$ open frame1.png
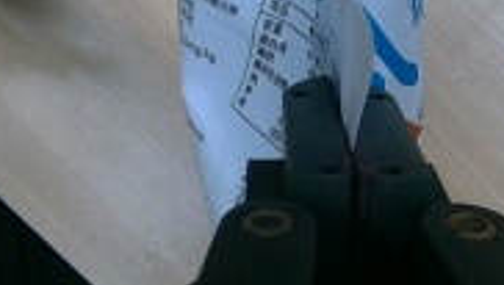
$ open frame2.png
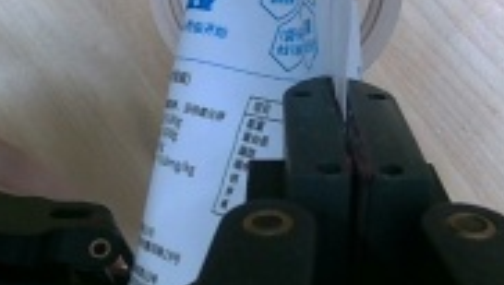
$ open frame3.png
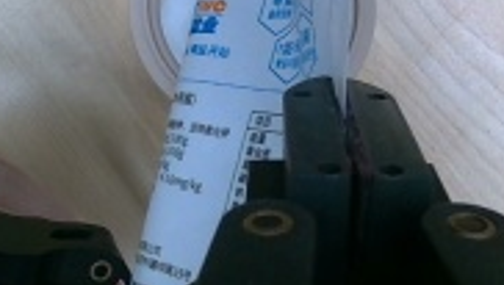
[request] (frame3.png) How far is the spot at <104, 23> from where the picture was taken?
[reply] 27.8 centimetres
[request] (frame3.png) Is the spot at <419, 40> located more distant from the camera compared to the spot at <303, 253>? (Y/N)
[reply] Y
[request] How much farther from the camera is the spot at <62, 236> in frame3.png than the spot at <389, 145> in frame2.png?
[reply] 4.3 centimetres
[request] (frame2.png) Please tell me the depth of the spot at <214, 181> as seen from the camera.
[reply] 14.2 centimetres
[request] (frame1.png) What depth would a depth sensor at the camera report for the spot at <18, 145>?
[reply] 26.8 centimetres
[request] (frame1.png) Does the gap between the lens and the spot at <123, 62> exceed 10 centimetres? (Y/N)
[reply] Y
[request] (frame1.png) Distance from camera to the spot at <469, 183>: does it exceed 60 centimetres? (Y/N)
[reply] N
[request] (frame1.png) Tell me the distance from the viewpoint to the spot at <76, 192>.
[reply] 27.0 centimetres
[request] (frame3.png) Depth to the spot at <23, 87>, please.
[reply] 27.8 centimetres
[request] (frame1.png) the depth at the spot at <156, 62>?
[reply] 26.1 centimetres
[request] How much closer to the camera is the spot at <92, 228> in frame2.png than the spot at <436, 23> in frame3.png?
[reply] 14.4 centimetres
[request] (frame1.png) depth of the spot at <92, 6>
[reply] 25.9 centimetres
